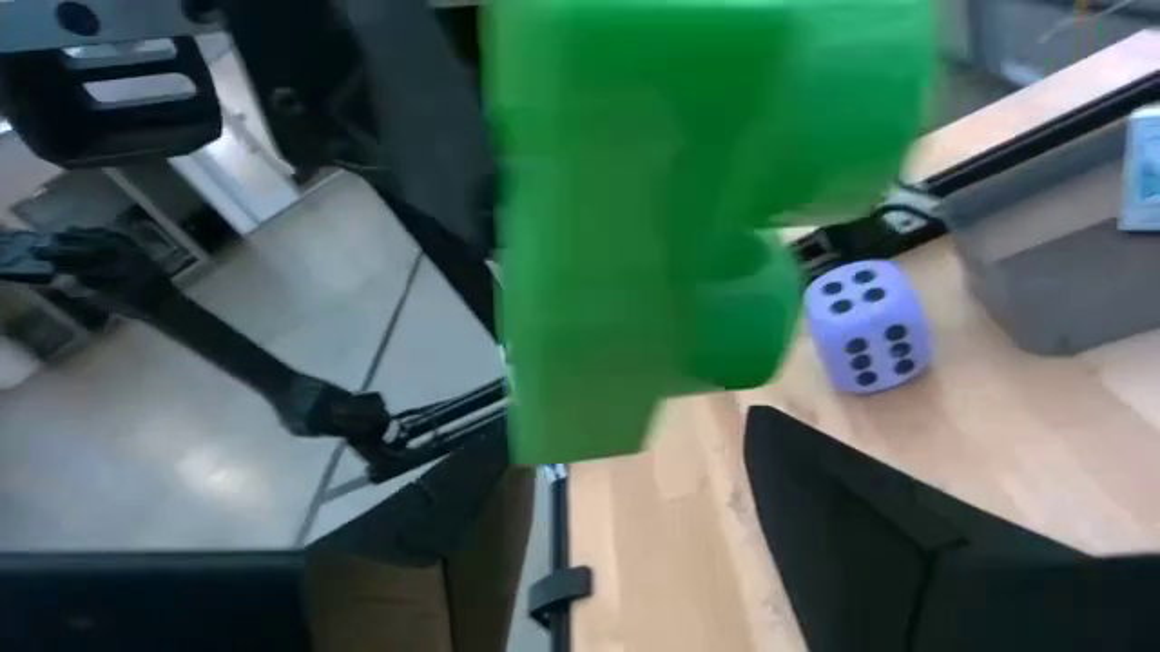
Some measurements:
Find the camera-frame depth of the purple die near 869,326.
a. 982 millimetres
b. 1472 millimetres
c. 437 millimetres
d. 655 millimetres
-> c
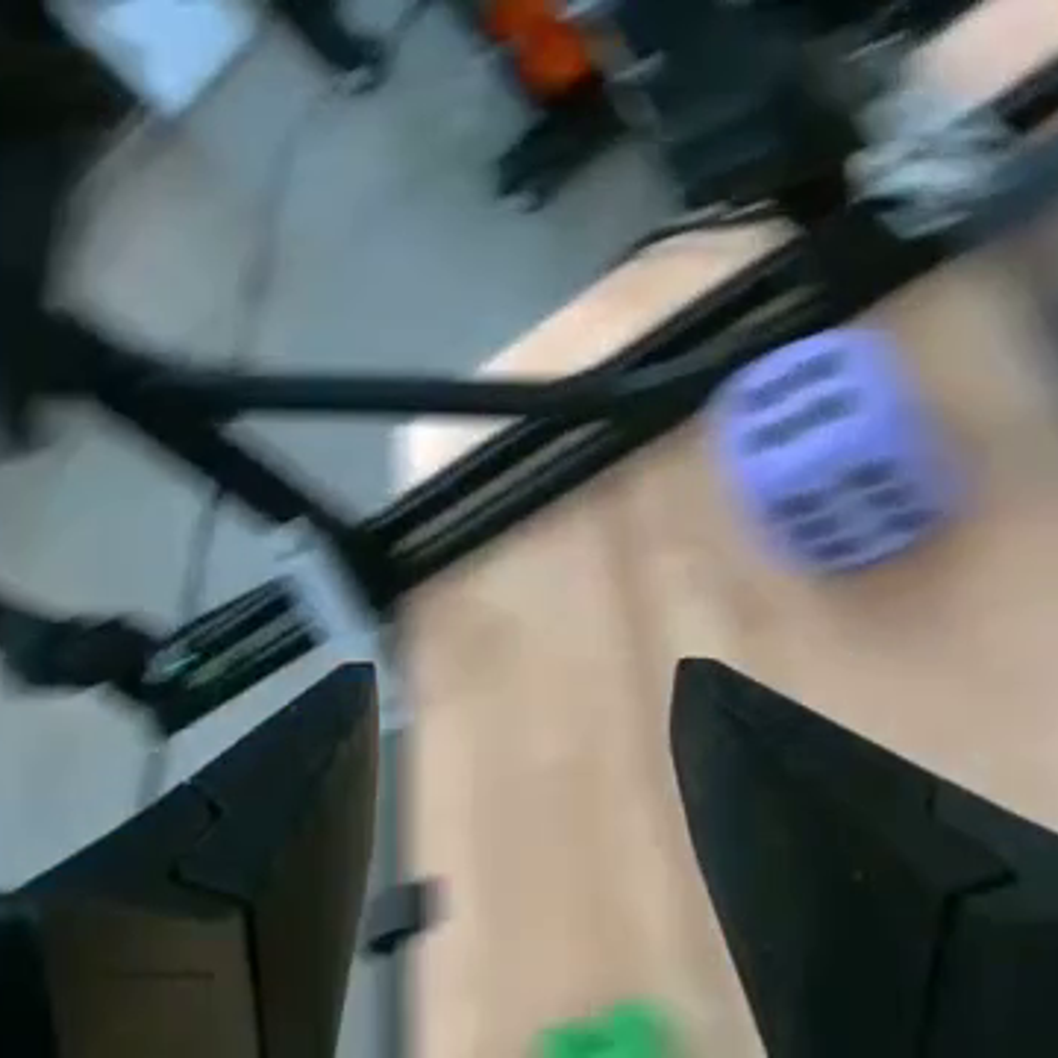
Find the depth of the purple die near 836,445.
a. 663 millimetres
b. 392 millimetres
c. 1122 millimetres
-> b
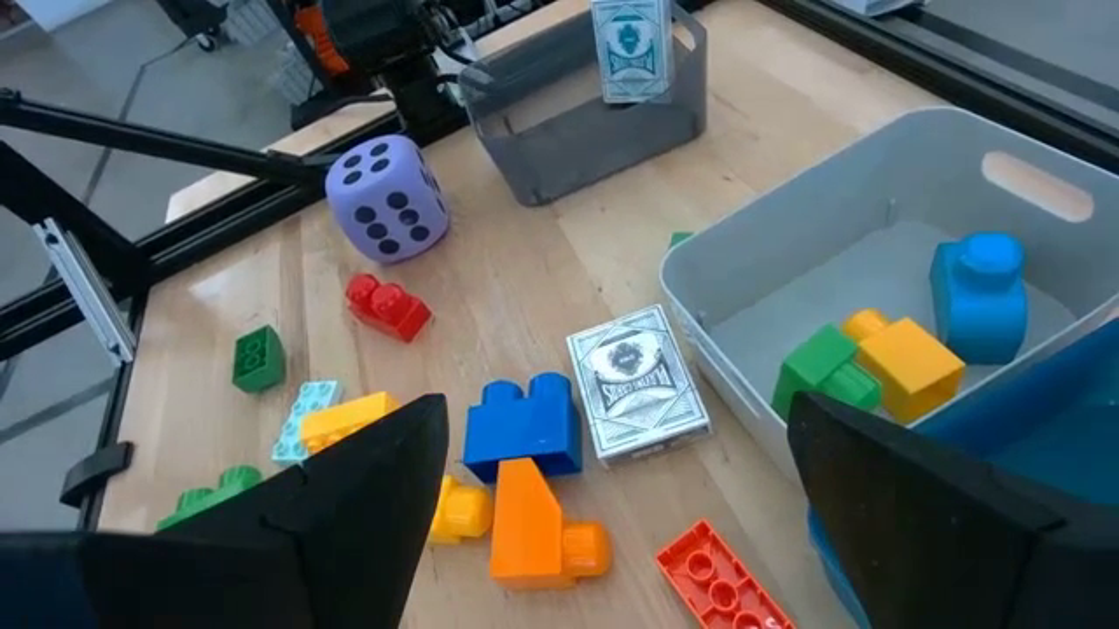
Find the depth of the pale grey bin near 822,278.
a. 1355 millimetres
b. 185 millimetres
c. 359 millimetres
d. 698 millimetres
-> c
